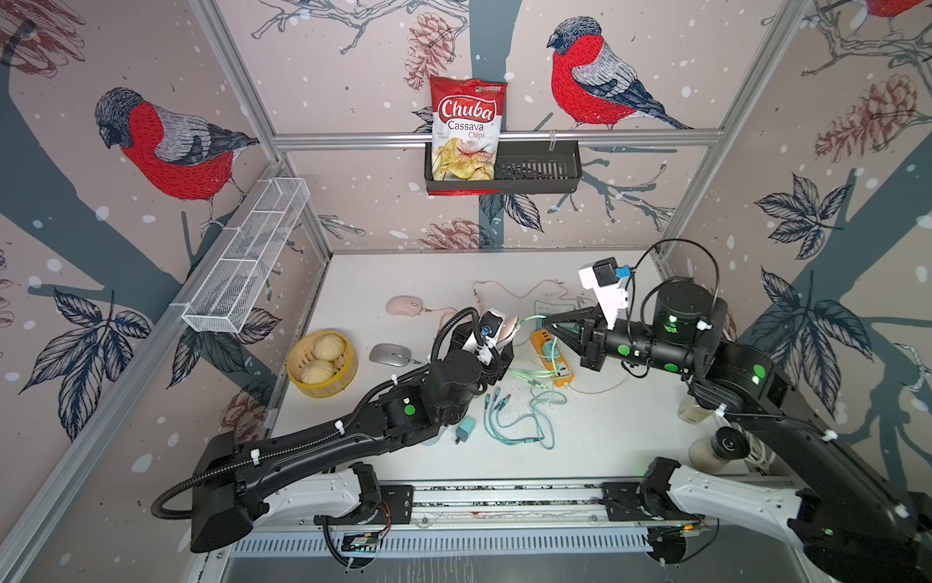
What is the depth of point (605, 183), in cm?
109.1
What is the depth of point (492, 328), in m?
0.56
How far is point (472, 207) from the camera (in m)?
1.16
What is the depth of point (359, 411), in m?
0.50
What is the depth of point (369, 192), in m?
1.10
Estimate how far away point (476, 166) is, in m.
0.88
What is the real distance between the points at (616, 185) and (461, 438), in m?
0.86
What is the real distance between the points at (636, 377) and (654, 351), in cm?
8.7
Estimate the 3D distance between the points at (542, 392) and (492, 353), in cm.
41.6
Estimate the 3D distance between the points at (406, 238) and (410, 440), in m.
0.84
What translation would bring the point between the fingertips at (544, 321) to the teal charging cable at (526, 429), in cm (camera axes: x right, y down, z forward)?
1.3, 29.4, 29.3
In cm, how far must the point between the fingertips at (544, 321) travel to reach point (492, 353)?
9.5
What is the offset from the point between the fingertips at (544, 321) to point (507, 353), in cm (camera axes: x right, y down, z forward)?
-5.4, 6.2, 5.8
